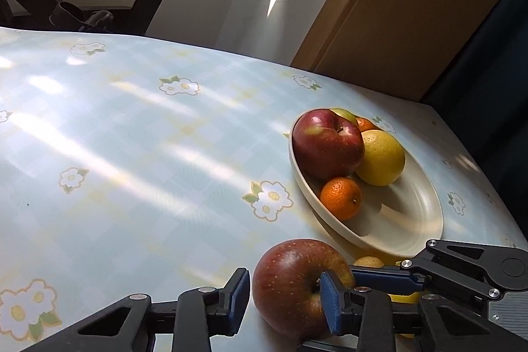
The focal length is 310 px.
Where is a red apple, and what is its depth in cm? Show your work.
Location: (327, 142)
Edges: (293, 150), (361, 136)
Size in the image = sqrt((361 - 293)^2 + (150 - 136)^2) = 69 px
Physical size ≈ 6.4 cm
Distance from the camera = focal length * physical size / size in the image = 310 * 6.4 / 69 = 28.8 cm
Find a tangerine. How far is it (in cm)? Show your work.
Location: (341, 195)
Edges: (327, 181), (357, 211)
Size in the image = sqrt((357 - 327)^2 + (211 - 181)^2) = 42 px
Physical size ≈ 3.7 cm
Distance from the camera = focal length * physical size / size in the image = 310 * 3.7 / 42 = 27.3 cm
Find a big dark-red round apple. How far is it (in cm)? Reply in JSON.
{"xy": [285, 280], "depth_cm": 15.9}
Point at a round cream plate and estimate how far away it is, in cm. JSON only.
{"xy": [398, 216], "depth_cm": 33.1}
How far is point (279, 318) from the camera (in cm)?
15.9
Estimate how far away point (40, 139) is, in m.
0.199
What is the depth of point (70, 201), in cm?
18.6
